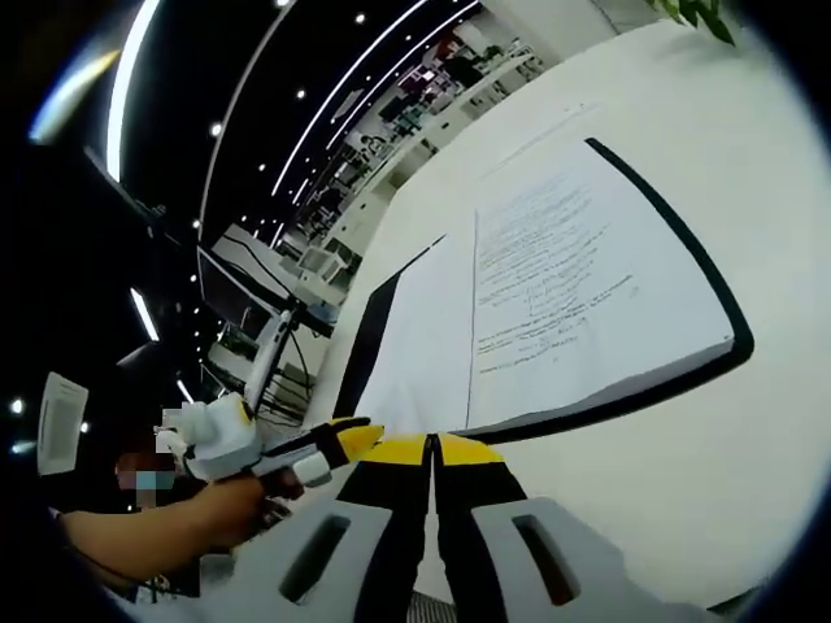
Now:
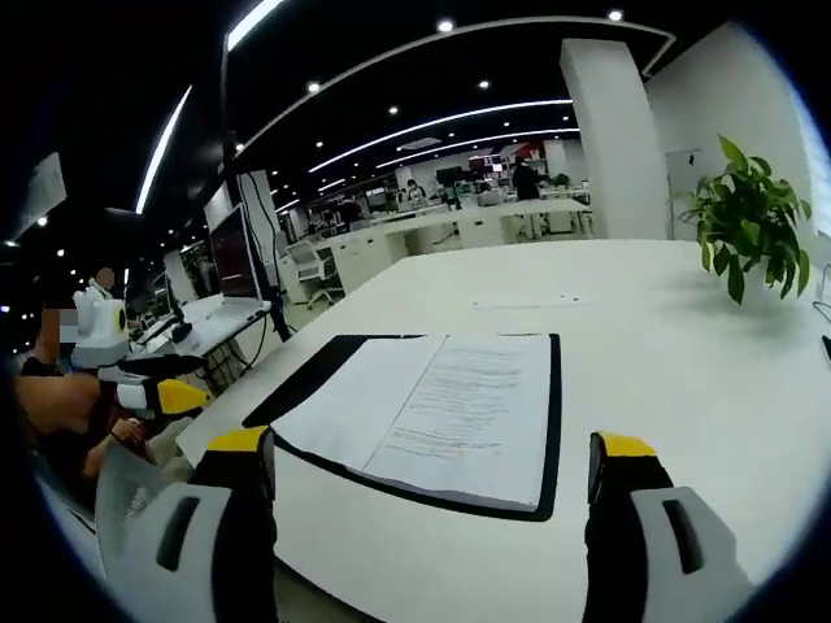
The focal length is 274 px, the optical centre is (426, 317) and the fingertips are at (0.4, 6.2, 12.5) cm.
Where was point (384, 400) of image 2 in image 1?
[448, 318]
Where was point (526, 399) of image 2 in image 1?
[614, 205]
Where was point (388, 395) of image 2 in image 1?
[450, 310]
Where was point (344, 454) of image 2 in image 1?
[435, 419]
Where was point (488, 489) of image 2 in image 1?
[657, 354]
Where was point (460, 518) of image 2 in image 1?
[646, 416]
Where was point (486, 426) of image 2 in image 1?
[591, 265]
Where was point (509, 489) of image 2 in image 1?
[689, 333]
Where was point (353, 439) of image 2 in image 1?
[437, 392]
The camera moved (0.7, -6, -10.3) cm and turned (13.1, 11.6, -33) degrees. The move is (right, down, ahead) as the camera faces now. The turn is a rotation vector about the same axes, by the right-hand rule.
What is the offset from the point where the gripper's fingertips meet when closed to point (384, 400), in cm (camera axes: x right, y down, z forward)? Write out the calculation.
Same point in image 1: (448, 318)
Lens distortion: too large to triangulate
Estimated depth ≈ 37.4 cm
Right of the camera ≈ -5.9 cm
Down from the camera ≈ 11.7 cm
From the fingertips = (right, down, depth) - fingertips = (-5.9, 11.7, 37.4) - (0.4, 6.2, 12.5) = (-6.3, 5.5, 24.9) cm
Between the fingers? no
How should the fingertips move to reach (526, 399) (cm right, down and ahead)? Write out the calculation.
Same point in image 1: (614, 205)
Lens distortion: too large to triangulate
Estimated depth ≈ 30.9 cm
Right of the camera ≈ 12.2 cm
Down from the camera ≈ 9.9 cm
From the fingertips = (right, down, depth) - fingertips = (12.2, 9.9, 30.9) - (0.4, 6.2, 12.5) = (11.8, 3.7, 18.4) cm
Between the fingers? no
